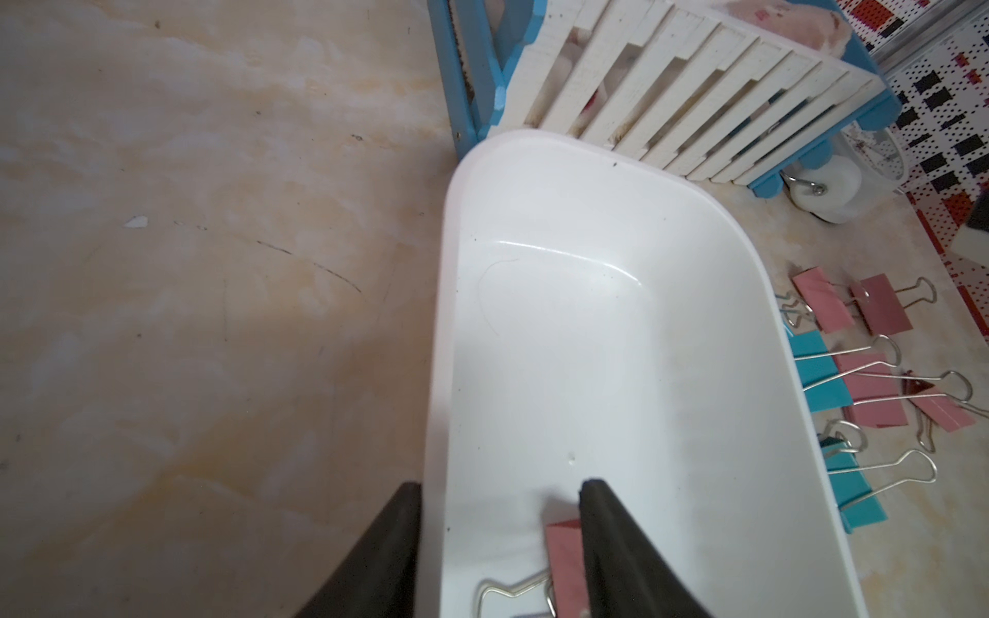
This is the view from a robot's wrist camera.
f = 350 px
the pink folding binder clip @ (x=815, y=288) left-right relation to gripper	right
the pink folding binder clip @ (x=815, y=288) approach depth from the jaw tips	20.3cm
